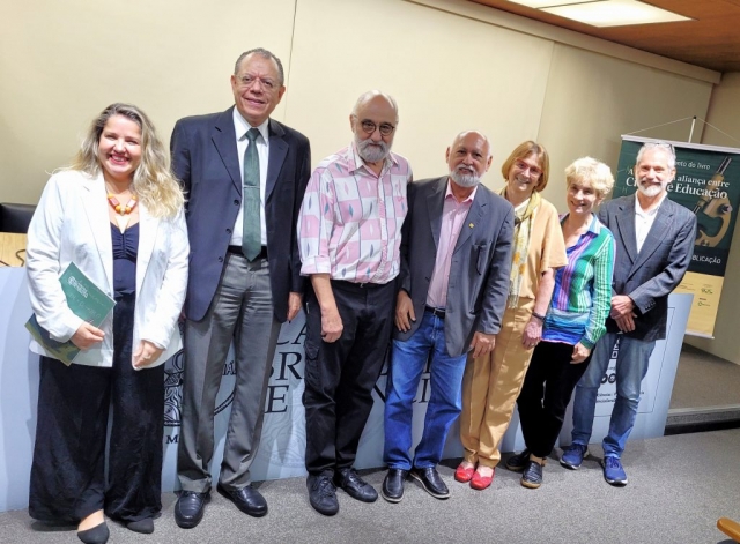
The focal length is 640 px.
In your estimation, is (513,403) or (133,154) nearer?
(133,154)

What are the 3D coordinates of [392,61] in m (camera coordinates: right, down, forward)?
(0.18, -1.64, 4.97)

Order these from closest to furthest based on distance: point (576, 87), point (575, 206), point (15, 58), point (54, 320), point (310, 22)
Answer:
1. point (54, 320)
2. point (575, 206)
3. point (15, 58)
4. point (310, 22)
5. point (576, 87)

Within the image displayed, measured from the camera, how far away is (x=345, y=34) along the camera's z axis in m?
4.74

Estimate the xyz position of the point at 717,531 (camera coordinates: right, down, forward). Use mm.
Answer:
(1622, 1215, 2984)

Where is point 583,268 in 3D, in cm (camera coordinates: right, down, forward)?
(100, -2, 298)

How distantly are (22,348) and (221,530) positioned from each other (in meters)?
1.01

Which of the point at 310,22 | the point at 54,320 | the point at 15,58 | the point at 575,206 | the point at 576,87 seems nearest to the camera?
the point at 54,320

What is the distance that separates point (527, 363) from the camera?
3029 millimetres

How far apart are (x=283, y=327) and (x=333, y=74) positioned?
2.66 m

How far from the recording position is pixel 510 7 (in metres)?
5.05

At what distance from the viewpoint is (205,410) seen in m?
2.52

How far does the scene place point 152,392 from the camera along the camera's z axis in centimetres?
236

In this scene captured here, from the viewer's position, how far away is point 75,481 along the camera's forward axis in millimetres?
2312

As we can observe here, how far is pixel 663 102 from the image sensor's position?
20.6ft

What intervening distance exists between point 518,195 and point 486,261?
0.40 meters

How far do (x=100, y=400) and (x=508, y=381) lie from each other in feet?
5.85

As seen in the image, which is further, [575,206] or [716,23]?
[716,23]

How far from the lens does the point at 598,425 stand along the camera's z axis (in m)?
3.76

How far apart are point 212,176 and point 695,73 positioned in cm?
572

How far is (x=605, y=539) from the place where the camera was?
280 cm

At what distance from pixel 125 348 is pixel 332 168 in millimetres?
1019

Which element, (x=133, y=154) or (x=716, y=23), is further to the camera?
(x=716, y=23)
